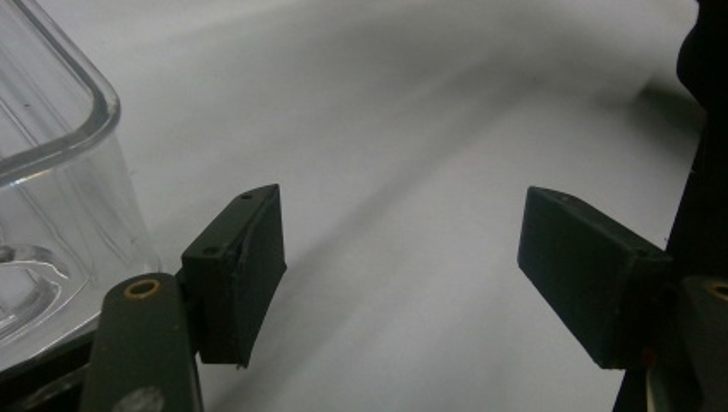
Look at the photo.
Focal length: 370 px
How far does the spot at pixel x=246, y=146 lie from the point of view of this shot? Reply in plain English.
Close to 0.222 m.
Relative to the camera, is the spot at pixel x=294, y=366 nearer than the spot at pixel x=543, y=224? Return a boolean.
false
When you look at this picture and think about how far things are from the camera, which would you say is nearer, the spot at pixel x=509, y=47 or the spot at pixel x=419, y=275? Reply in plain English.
The spot at pixel x=419, y=275 sits closer.
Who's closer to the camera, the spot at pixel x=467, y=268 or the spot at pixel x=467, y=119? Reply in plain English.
That would be the spot at pixel x=467, y=268.
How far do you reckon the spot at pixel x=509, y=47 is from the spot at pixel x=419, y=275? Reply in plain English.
My estimate is 0.254 m.
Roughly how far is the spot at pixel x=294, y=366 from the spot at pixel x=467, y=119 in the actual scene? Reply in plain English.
Around 0.206 m.
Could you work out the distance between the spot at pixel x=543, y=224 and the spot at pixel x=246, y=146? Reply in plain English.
Estimated: 0.176 m.
